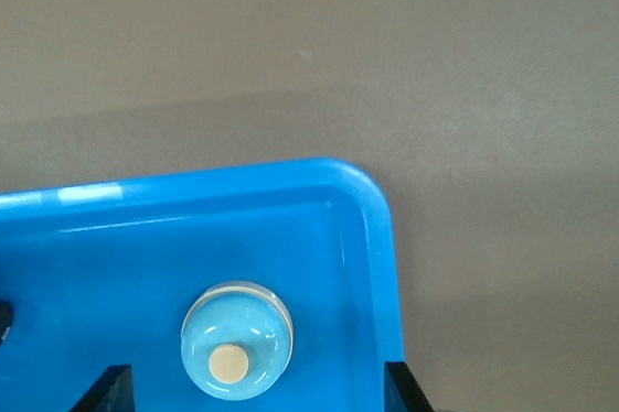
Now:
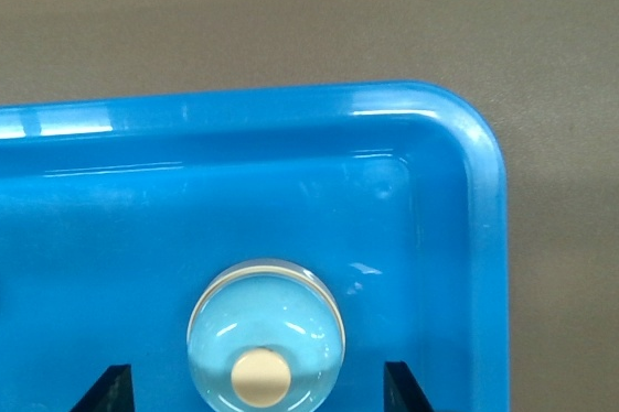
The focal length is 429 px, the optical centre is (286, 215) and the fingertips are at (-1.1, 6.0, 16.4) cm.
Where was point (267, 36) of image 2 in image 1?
[228, 122]
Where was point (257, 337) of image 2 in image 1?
[226, 336]
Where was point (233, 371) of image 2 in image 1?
[210, 361]
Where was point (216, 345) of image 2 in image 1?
[199, 343]
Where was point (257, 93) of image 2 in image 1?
[218, 171]
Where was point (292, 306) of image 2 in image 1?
[250, 314]
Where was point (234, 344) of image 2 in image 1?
[211, 341]
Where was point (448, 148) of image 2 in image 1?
[352, 201]
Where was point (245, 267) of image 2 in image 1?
[220, 287]
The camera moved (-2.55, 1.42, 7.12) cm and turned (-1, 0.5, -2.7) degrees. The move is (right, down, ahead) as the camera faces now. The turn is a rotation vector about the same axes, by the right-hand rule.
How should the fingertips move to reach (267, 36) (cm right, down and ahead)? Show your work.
Same point in image 1: (228, 122)
Lens distortion: small
Corrected for the turn = (228, 122) rotated by (1, -0.5, 2.7) degrees = (229, 111)
Parallax in y = 111 - 36 = 75 px
Pixels from centre = 111 - 215 = -104 px
Depth = (focal length × move down - pixels from centre × move ahead) / parallax = (429 × 1.42 - (-104) × 7.12) / 75 = (609.18 - (-740.48)) / 75 = 1349.66 / 75 = 18.0 cm
Right of the camera = (x - centre x) × depth / focal length = (267 - 286) × 18.0 / 429 = -0.8 cm
Down from the camera = (y - centre y) × depth / focal length = (36 - 215) × 18.0 / 429 = -7.5 cm
From the fingertips = (right, down, depth) - fingertips = (-0.8, -7.5, 18.0) - (-1.1, 6.0, 16.4) = (0.3, -13.5, 1.6) cm
Would the fingertips close on that exact spot? no
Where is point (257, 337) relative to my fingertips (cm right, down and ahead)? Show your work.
Same point in image 1: (226, 336)
Lens distortion: small
Corrected for the turn = (226, 336) rotated by (1, -0.5, 2.7) degrees = (217, 325)
Parallax in x = 217 - 257 = -40 px
Pixels from centre = 217 - 286 = -69 px
Depth = (focal length × move right - pixels from centre × move ahead) / parallax = (429 × (-2.55) - (-69) × 7.12) / (-40) = (-1093.95 - (-491.28)) / (-40) = -602.67 / (-40) = 15.1 cm
Right of the camera = (x - centre x) × depth / focal length = (257 - 286) × 15.1 / 429 = -1.0 cm
Down from the camera = (y - centre y) × depth / focal length = (337 - 215) × 15.1 / 429 = 4.3 cm
From the fingertips = (right, down, depth) - fingertips = (-1.0, 4.3, 15.1) - (-1.1, 6.0, 16.4) = (0.1, -1.7, -1.3) cm
Would the fingertips close on that exact spot? no
